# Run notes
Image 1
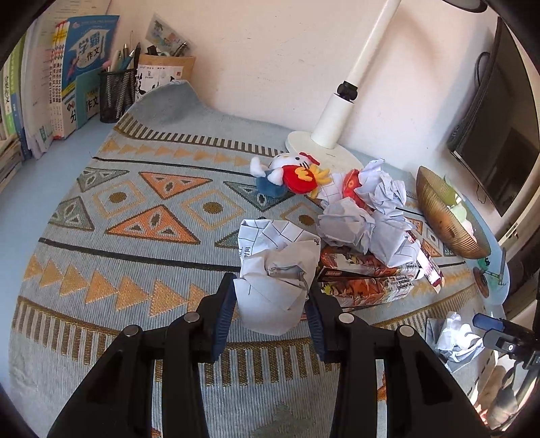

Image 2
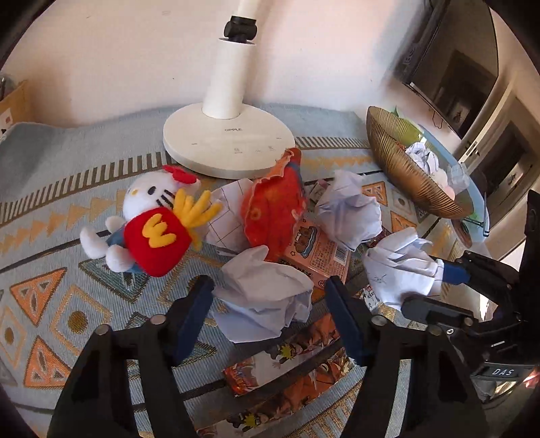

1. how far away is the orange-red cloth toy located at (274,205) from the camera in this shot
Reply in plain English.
I'd say 4.7 inches.
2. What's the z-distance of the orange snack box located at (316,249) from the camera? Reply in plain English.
It's about 5.9 inches away.
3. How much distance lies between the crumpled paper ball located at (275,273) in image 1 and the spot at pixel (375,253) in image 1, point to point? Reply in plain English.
About 5.6 inches, straight-line.
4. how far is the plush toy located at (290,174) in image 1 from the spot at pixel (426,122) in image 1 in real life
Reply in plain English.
Roughly 19.4 inches.
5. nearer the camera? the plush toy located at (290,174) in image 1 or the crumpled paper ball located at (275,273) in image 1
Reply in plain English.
The crumpled paper ball is closer to the camera.
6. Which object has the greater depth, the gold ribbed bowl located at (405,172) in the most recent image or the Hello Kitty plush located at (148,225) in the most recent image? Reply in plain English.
The gold ribbed bowl, by depth.
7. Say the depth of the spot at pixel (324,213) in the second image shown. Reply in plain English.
The camera is 6.4 inches from the spot at pixel (324,213) in the second image shown.
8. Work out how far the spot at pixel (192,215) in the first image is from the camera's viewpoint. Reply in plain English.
7.2 inches from the camera.
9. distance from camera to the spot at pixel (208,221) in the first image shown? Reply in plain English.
It's roughly 7.2 inches from the lens.
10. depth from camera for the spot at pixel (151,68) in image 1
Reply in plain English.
7.9 inches from the camera.
